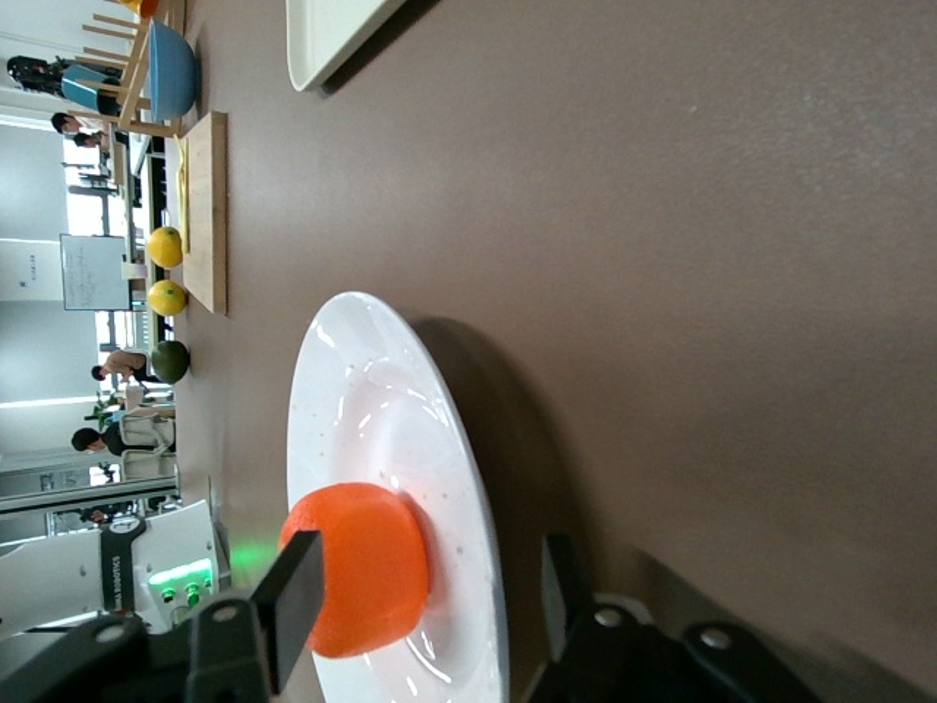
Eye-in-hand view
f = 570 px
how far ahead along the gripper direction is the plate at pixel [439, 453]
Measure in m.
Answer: 0.074
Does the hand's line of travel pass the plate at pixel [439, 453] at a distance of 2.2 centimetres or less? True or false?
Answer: true
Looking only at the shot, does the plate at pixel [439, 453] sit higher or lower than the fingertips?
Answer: higher
